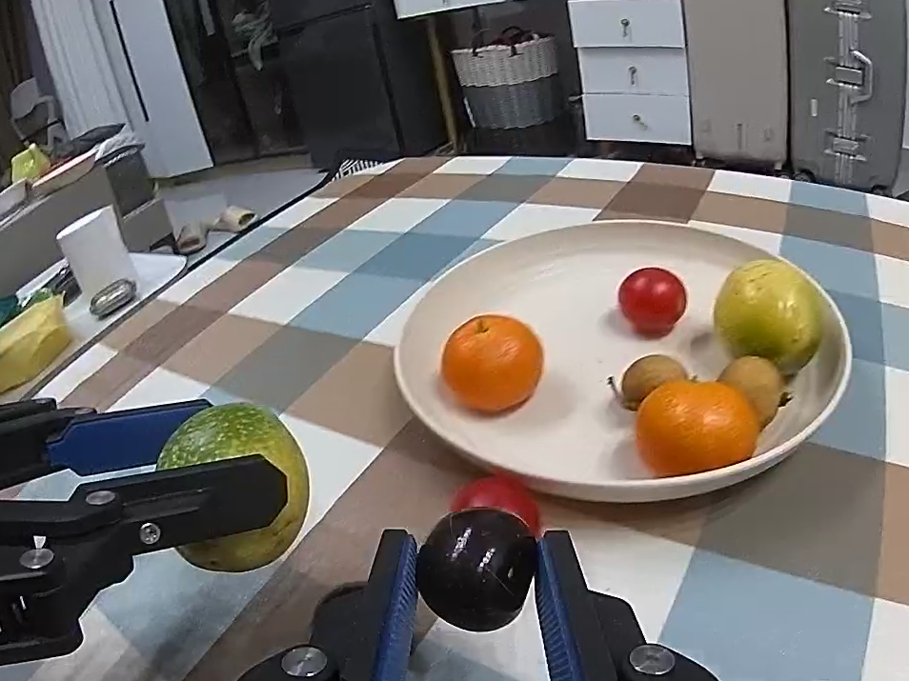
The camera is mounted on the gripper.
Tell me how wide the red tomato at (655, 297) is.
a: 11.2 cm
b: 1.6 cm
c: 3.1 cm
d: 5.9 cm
c
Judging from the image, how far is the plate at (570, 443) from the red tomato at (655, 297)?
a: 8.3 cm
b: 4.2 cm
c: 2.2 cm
a
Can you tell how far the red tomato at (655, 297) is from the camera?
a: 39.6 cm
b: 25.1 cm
b
